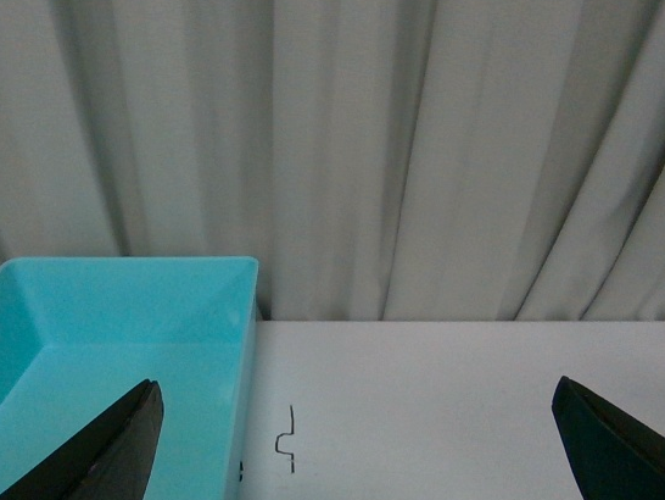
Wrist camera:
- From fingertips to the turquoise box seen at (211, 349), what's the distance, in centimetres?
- 41.3 cm
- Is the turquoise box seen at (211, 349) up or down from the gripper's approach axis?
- down
